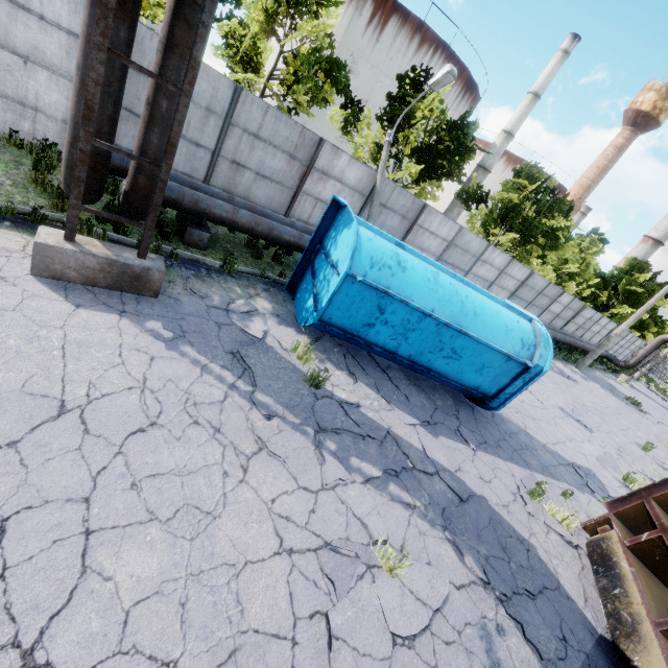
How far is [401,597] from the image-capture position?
3.98 m

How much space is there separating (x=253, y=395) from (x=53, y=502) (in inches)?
108

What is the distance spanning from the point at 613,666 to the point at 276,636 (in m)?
5.20

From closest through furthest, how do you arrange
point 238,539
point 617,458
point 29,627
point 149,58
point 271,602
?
point 29,627 → point 271,602 → point 238,539 → point 149,58 → point 617,458

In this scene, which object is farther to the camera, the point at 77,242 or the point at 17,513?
the point at 77,242

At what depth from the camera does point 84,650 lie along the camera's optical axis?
2.48 metres

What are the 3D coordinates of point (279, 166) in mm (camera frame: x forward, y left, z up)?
(10953, 1797, 5494)

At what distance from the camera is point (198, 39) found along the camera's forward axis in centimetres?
438

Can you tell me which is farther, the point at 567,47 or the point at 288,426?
the point at 567,47

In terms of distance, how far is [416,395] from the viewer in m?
8.27

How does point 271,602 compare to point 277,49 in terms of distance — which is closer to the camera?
point 271,602

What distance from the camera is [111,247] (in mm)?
5645

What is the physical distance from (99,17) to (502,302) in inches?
343

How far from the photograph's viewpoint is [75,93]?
15.3ft

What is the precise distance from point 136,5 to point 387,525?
7782 mm

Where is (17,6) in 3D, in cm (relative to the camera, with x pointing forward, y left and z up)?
(688, 653, 674)

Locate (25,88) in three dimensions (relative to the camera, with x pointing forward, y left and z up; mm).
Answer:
(7637, 7052, 5620)

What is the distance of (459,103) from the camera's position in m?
79.5

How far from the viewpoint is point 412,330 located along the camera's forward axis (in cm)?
745

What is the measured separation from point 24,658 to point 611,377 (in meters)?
37.2

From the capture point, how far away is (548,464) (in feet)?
29.3

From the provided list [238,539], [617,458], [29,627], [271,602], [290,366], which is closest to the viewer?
[29,627]

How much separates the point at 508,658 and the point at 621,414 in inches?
796
